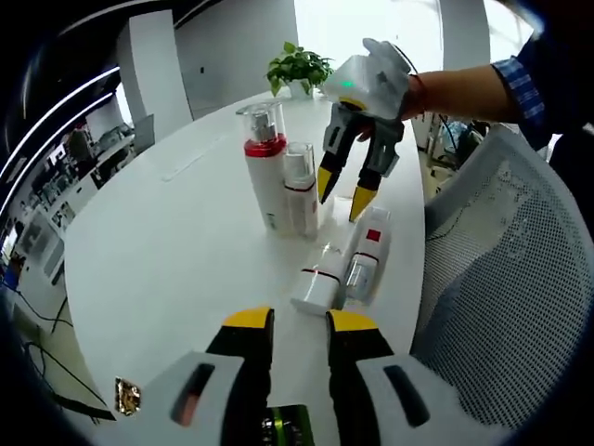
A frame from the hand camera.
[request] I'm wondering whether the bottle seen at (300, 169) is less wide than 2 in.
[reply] yep
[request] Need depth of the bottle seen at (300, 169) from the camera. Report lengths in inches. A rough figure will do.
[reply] 7
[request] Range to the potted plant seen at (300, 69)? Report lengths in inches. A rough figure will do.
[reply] 32
